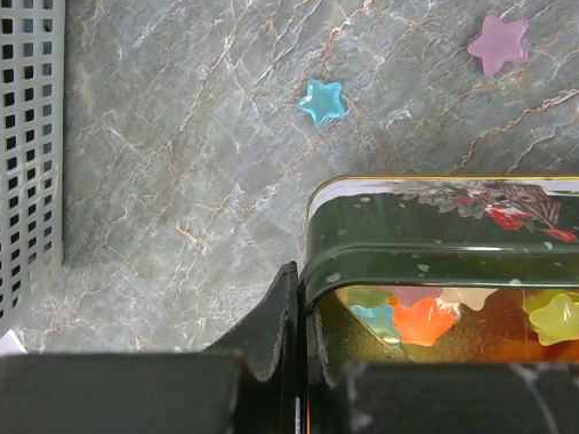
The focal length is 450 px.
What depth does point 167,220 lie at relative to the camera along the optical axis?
0.856ft

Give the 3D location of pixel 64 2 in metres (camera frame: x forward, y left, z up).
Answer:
(0.227, 0.112, 0.107)

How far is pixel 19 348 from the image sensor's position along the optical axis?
0.360 m

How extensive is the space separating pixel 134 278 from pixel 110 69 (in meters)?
0.126

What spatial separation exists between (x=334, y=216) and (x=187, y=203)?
0.464 feet

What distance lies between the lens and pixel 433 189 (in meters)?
0.138

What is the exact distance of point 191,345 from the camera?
28.8 centimetres

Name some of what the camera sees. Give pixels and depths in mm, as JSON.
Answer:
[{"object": "tin", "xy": [485, 242], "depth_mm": 110}]

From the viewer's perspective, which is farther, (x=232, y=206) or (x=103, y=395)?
(x=232, y=206)

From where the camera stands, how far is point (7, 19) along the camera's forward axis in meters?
0.193

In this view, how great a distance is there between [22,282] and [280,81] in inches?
7.19

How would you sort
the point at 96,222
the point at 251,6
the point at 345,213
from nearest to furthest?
the point at 345,213 < the point at 251,6 < the point at 96,222

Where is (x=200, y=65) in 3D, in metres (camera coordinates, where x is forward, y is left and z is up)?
(0.221, 0.043, 0.074)

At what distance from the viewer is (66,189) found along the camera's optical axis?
28.2cm

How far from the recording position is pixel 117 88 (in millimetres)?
244

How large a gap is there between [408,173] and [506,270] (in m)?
0.103

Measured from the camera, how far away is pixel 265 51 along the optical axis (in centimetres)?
20.7

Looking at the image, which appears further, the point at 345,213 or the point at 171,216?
the point at 171,216
